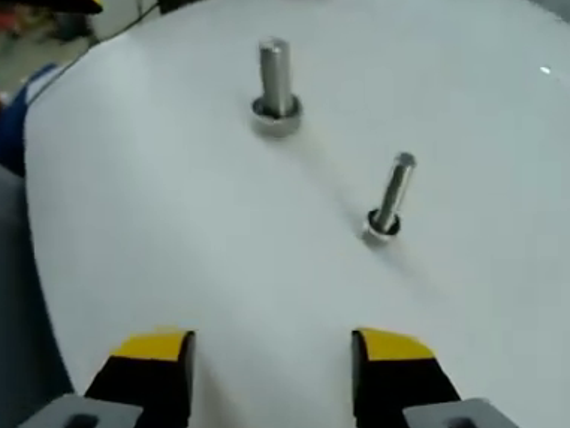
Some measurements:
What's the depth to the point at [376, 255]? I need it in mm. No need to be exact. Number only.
167
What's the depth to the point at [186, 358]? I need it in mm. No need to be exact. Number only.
88
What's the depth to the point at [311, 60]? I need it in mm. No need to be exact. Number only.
288
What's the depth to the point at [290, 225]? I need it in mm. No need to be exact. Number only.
181
